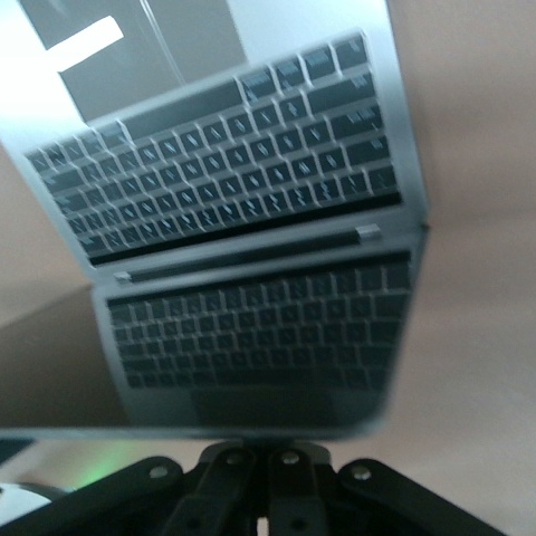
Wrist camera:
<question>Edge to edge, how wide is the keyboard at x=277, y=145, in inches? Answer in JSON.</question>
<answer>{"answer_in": 3.9}</answer>
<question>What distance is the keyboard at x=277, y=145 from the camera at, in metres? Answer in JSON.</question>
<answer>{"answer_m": 0.278}</answer>
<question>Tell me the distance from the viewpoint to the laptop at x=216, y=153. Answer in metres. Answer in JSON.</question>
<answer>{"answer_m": 0.292}</answer>
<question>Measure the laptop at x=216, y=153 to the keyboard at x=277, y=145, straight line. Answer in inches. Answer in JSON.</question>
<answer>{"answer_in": 1.8}</answer>
